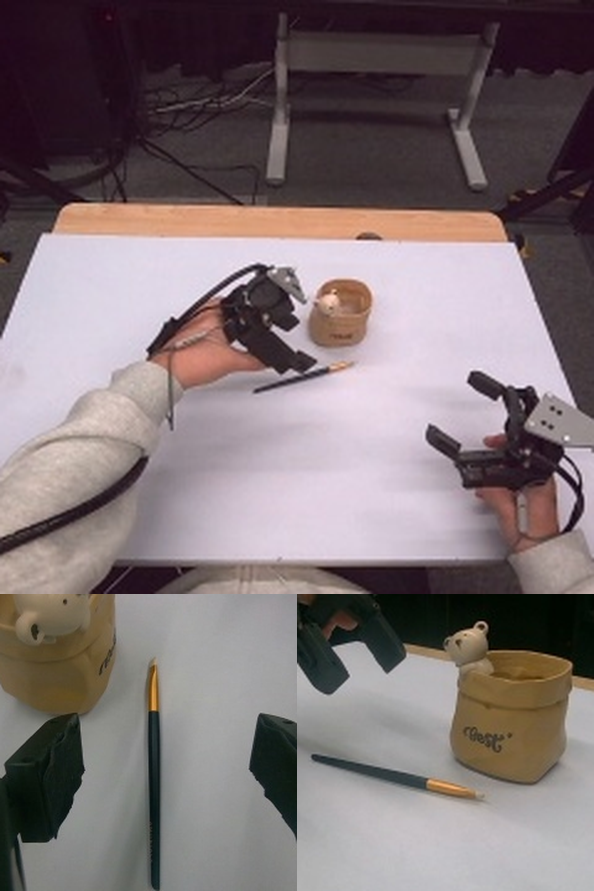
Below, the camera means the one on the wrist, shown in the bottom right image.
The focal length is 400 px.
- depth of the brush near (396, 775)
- about 28.8 cm
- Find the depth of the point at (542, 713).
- about 26.0 cm
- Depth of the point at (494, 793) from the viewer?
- about 27.5 cm
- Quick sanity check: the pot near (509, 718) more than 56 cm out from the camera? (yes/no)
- no
